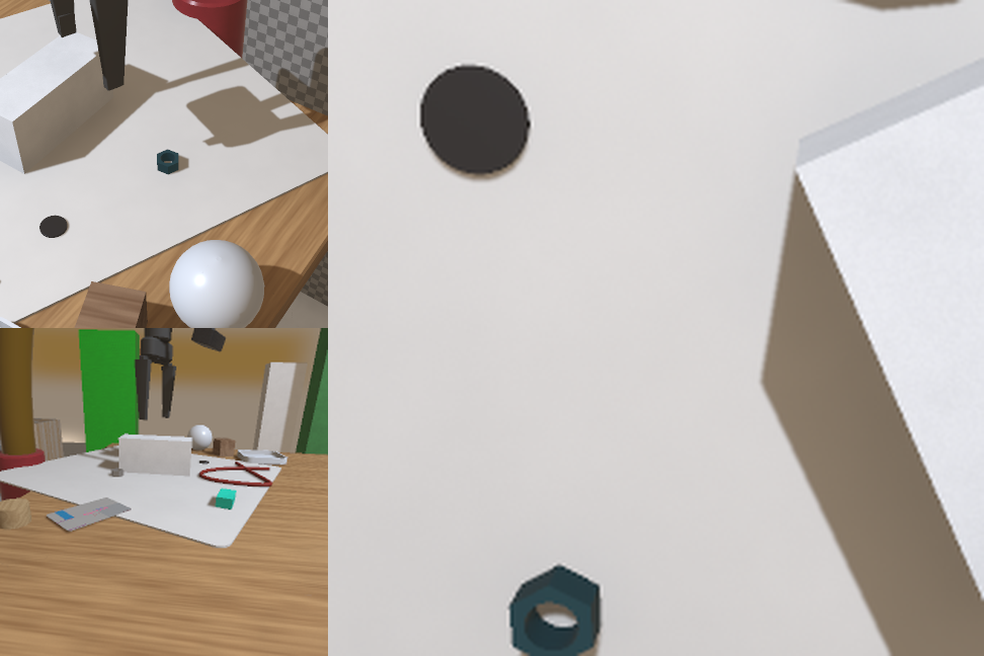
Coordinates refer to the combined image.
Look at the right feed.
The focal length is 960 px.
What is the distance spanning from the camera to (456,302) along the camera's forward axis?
22.8cm

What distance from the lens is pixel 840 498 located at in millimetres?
227

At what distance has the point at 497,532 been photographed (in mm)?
243

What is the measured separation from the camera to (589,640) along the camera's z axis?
0.235 meters

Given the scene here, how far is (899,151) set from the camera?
143 mm

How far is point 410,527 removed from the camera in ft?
0.806

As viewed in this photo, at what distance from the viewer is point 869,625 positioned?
23.4cm

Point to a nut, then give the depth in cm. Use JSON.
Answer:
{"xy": [546, 634], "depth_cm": 24.3}

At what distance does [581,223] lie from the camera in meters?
0.219

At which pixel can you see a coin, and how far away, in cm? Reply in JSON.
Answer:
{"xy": [473, 119], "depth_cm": 21.4}
